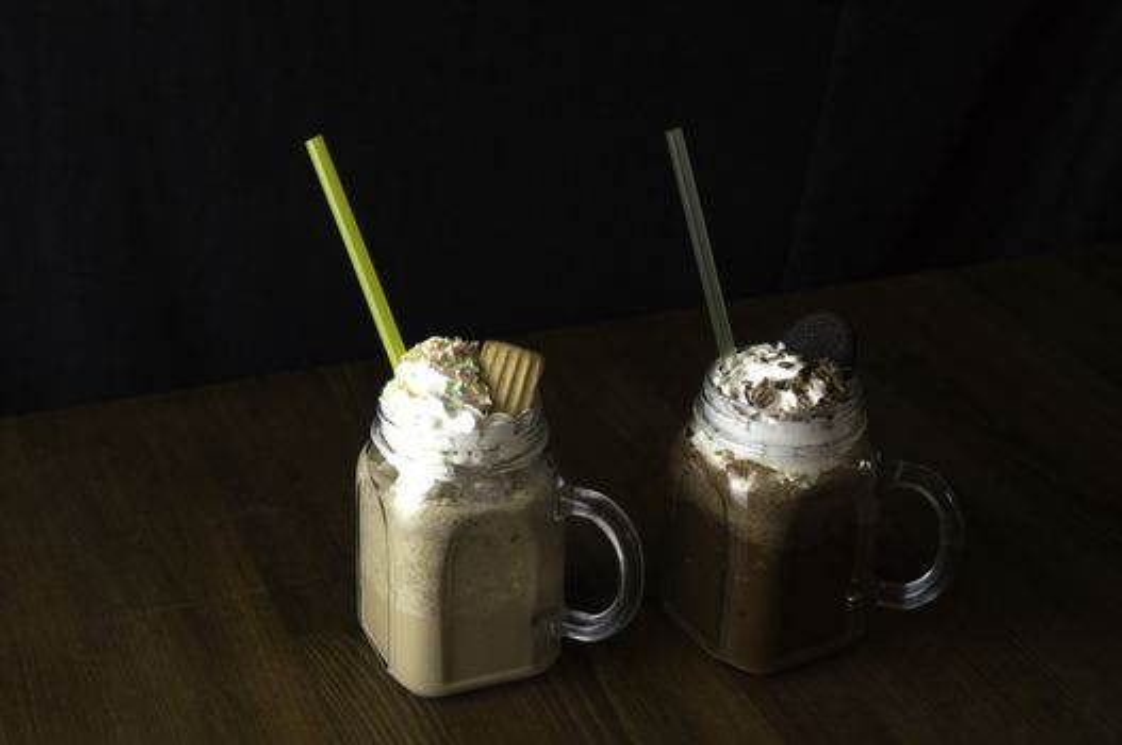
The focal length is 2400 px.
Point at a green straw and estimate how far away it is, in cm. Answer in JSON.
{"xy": [356, 250], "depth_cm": 106.2}
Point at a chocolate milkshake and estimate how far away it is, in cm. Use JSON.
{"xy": [467, 524], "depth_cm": 101.5}
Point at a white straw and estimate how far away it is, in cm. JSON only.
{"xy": [701, 241], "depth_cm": 109.5}
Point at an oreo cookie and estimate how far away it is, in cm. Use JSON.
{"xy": [822, 339], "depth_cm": 107.1}
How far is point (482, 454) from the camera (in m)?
1.008
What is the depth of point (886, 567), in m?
1.158
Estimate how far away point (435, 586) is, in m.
1.029
